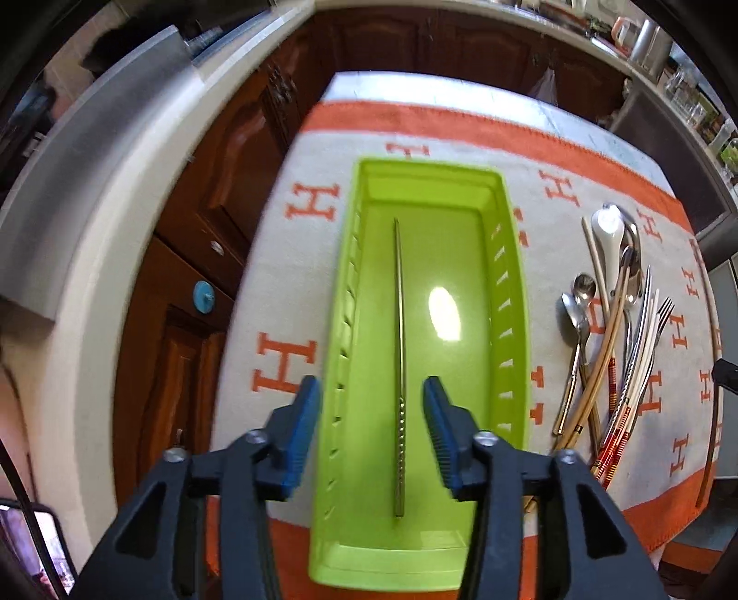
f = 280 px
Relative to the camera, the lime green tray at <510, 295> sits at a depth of 6.7 inches.
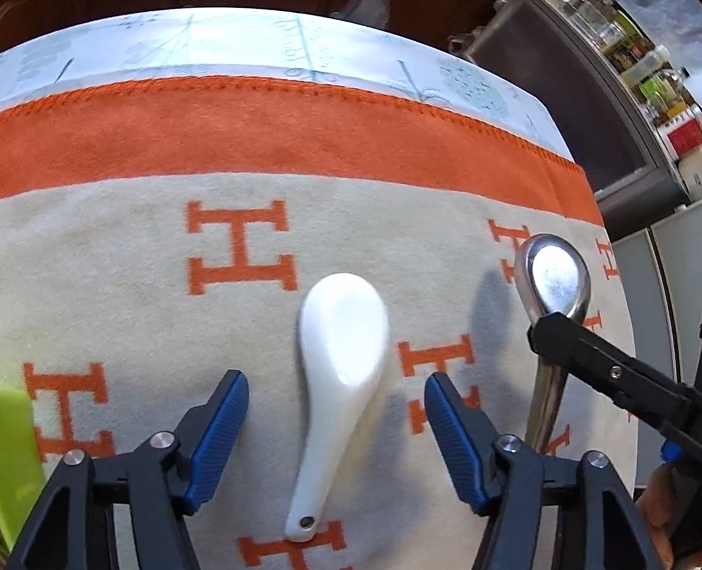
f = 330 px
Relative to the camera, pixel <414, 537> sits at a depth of 4.8 inches.
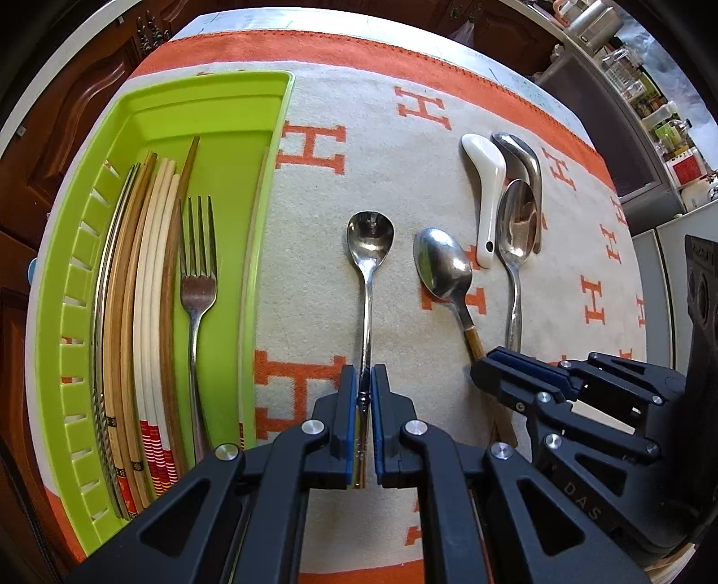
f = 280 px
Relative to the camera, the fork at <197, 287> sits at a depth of 4.7 inches.
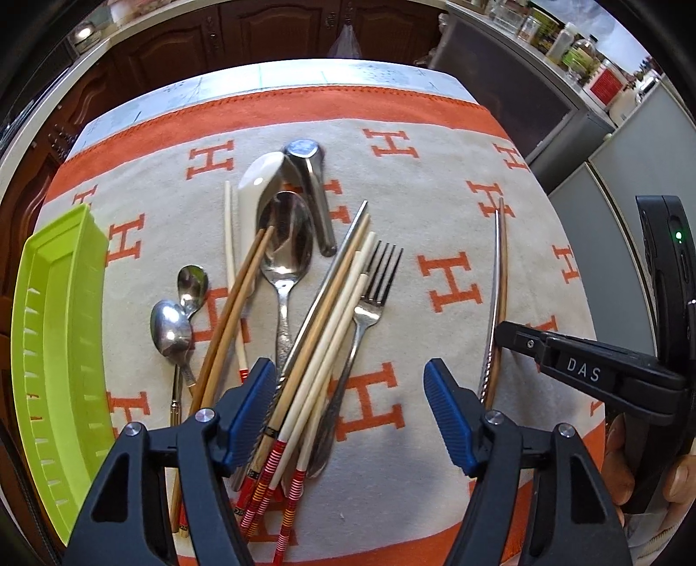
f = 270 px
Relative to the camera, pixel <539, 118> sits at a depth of 16.9 inches.
